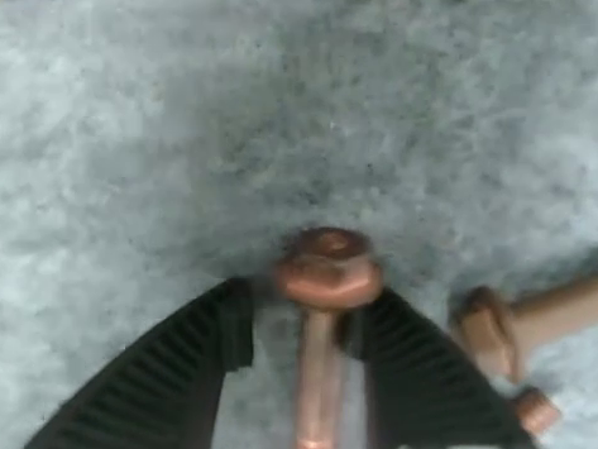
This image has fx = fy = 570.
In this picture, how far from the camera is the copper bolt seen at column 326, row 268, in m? Approximately 0.105 m.
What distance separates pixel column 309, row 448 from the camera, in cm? Estimated at 12.5 cm.
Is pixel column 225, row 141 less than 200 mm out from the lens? yes
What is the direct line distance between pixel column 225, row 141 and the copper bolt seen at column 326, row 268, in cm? roughly 3.1 cm
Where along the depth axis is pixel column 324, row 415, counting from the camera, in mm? 120 mm or so.
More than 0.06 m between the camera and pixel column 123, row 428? yes
